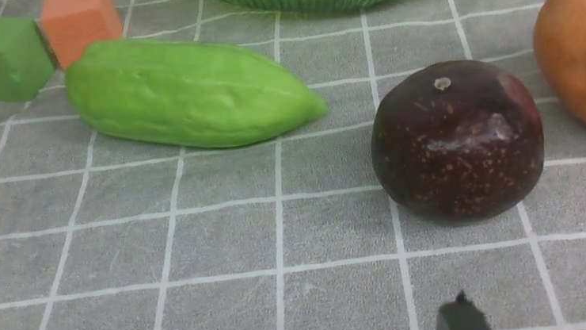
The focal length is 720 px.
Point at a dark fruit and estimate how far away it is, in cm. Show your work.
Location: (458, 140)
Endpoints: (371, 156), (543, 127)
Apparent span = √((543 − 371)² + (156 − 127)²) = 174 px
Actual span ≈ 6.2 cm
Depth = focal length × actual span / apparent span = 720 × 6.2 / 174 = 25.7 cm
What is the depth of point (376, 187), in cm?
30.5
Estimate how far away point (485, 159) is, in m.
0.25
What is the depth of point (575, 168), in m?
0.29
